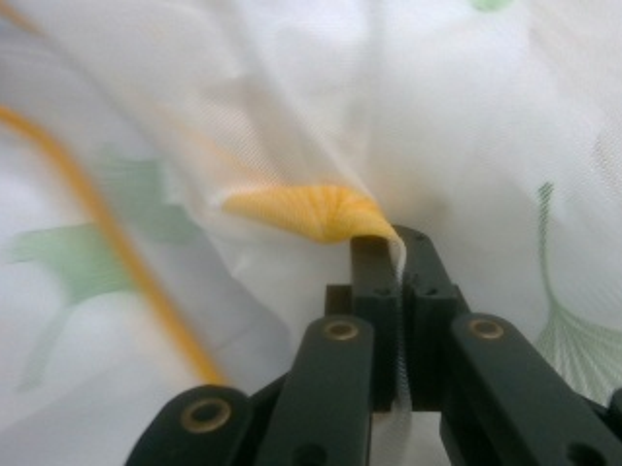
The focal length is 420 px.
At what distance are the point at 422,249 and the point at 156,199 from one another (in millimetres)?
100

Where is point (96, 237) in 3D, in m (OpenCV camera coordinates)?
(-0.072, 0.002, 0.148)

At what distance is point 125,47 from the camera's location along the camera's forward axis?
145mm

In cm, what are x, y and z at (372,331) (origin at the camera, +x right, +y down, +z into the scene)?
(1.0, 1.6, 6.8)

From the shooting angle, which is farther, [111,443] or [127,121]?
[127,121]

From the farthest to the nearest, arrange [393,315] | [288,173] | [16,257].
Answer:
[16,257], [288,173], [393,315]

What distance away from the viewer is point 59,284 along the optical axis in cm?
14.9

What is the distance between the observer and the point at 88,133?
16.0 cm

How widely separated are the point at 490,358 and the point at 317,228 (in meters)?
0.06

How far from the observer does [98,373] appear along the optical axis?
0.15 m

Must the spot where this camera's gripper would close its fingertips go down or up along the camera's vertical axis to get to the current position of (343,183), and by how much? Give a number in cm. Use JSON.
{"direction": "up", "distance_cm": 2.1}

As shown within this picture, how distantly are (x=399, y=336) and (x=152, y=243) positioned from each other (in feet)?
0.33

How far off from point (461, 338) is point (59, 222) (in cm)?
14.0

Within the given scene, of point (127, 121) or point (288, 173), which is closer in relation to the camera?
point (288, 173)

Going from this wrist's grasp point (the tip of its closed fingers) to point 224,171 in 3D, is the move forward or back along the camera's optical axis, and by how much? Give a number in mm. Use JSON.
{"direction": "forward", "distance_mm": 23}

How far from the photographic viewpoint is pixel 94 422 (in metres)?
0.14

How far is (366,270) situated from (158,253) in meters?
0.09

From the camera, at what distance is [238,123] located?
0.14 metres

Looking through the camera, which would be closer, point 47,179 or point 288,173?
point 288,173

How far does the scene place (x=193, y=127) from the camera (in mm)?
140

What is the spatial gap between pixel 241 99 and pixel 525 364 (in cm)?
11.0

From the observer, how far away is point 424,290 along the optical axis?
3.06 inches

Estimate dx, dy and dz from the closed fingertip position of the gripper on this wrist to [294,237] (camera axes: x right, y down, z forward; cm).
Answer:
(-2.3, -0.5, 1.4)

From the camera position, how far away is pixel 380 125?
0.13 metres

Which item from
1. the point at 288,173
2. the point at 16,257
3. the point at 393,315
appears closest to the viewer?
the point at 393,315

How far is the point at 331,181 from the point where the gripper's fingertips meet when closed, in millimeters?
27

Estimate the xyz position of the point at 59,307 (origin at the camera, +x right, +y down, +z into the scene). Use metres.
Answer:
(-0.083, 0.025, 0.147)
